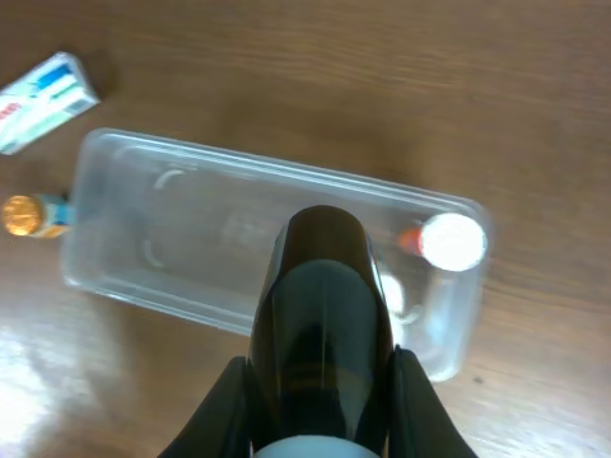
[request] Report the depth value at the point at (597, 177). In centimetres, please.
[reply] Around 37.4 cm.
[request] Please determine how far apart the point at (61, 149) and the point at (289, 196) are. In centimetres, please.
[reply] Looks like 25.9 cm.
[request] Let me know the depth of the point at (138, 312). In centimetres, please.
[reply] About 43.0 cm from the camera.
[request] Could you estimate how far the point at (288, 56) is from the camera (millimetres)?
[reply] Maybe 412 mm.
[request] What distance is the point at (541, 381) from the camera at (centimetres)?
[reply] Looks like 37.8 cm.
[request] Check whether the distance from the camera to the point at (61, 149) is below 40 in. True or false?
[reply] True.
